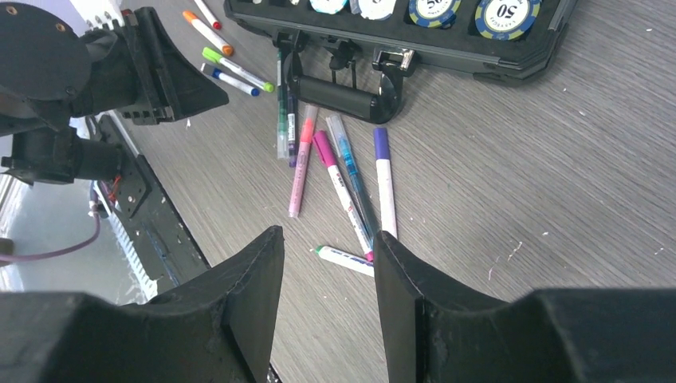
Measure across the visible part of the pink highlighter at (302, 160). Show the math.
Real span: about 12.0 cm
Edges: (293, 217), (312, 105)
Apparent span = sqrt((312 - 293)^2 + (217 - 105)^2) = 114 px
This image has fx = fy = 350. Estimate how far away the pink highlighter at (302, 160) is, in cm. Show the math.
Distance from the camera = focal length * real span / apparent span = 350 * 12.0 / 114 = 36.8 cm
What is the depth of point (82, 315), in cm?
3.5
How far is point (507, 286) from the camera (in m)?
0.27
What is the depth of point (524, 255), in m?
0.26
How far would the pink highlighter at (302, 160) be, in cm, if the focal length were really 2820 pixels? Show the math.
Distance from the camera = focal length * real span / apparent span = 2820 * 12.0 / 114 = 296.8 cm
